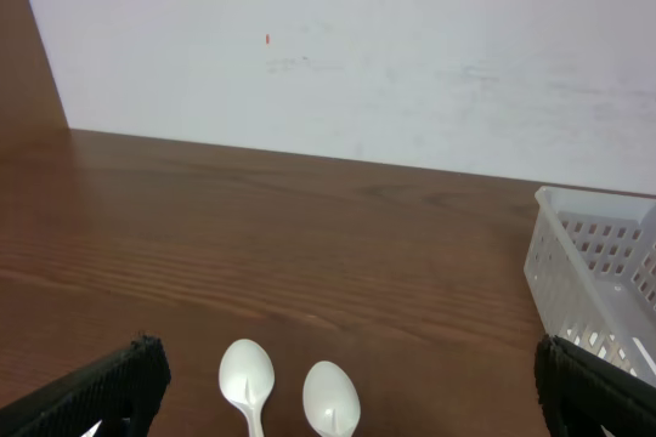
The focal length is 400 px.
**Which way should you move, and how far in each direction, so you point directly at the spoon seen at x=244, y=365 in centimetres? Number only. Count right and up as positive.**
[-7.4, -15.0]

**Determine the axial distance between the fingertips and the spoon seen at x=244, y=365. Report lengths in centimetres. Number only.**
14.0

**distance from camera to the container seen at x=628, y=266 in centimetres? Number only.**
39.5

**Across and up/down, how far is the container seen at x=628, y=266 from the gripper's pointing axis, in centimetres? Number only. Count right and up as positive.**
[28.5, -14.4]

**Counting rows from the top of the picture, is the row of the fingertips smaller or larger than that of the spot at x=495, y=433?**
smaller

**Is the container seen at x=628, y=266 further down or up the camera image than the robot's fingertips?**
up

